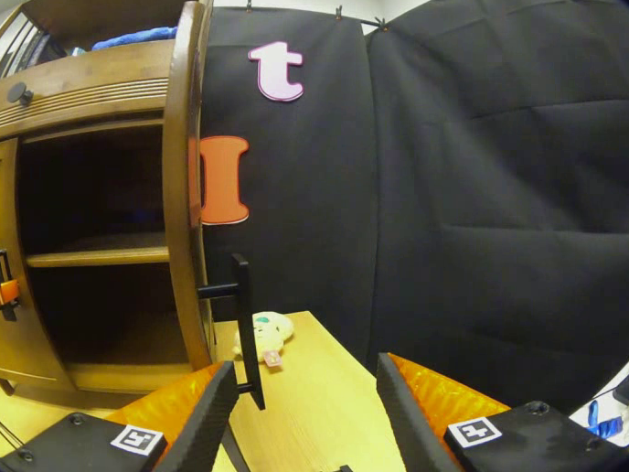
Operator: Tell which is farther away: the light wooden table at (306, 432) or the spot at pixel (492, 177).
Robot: spot at pixel (492, 177)
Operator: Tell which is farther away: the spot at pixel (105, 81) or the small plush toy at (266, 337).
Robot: small plush toy at (266, 337)
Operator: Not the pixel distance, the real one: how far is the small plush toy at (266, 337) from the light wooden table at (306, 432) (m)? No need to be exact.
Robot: 0.36
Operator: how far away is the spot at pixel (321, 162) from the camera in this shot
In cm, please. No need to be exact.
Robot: 104
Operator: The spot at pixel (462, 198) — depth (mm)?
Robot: 803
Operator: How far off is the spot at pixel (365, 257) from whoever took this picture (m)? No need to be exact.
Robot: 1.11
